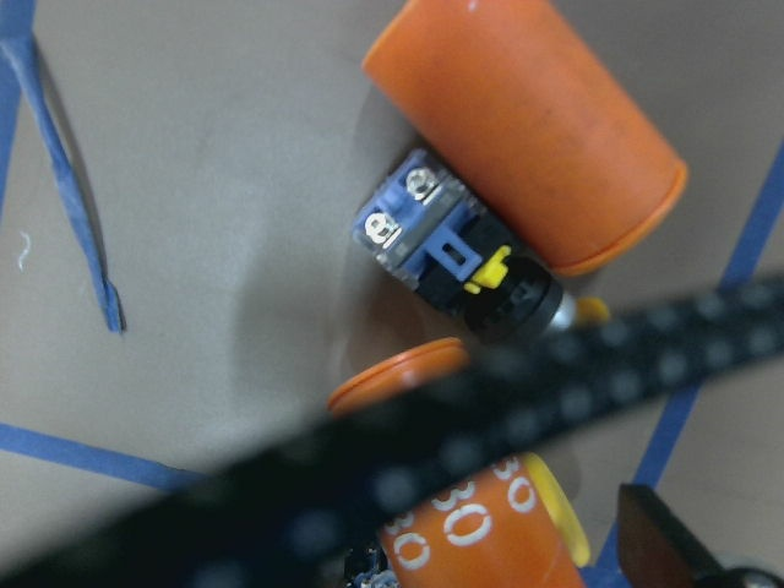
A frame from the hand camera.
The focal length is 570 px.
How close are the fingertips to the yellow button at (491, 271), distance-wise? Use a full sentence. The separation between the fingertips and the yellow button at (491, 271) measures 0.07 metres.
